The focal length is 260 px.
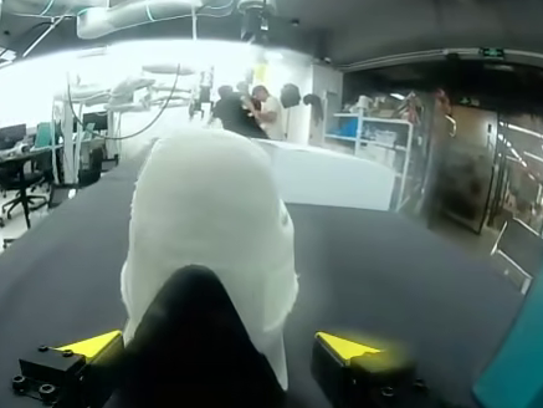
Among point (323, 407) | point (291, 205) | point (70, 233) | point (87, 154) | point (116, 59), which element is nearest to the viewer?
point (323, 407)

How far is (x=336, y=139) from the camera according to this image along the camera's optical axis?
487.7cm

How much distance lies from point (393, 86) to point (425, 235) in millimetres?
4969

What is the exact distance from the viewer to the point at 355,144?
415.2 centimetres

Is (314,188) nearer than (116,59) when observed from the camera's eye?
Yes

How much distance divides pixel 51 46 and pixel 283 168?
4831mm

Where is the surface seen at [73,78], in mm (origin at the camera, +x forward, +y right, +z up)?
(1327, -1322, 973)

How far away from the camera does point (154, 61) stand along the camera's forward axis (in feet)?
4.43

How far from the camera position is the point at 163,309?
0.07 m

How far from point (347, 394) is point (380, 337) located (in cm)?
11.9

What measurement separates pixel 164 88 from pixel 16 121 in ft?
10.04

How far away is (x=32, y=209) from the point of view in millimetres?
1383

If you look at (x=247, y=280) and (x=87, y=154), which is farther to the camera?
(x=87, y=154)

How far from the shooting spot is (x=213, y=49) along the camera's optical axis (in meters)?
3.88

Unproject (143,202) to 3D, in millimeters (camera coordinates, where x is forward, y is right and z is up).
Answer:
(79, -42, 1)

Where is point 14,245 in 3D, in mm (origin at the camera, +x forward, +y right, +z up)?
(193, -297, -36)

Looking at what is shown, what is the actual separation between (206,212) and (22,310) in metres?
0.18

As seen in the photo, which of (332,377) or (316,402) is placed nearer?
(332,377)

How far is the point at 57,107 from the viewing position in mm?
1447

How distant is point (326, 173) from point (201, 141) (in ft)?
1.42

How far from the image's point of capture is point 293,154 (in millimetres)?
460

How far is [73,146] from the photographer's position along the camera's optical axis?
5.518ft

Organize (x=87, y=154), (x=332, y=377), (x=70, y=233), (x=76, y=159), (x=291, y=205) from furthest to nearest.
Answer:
(x=87, y=154) > (x=76, y=159) > (x=291, y=205) > (x=70, y=233) > (x=332, y=377)
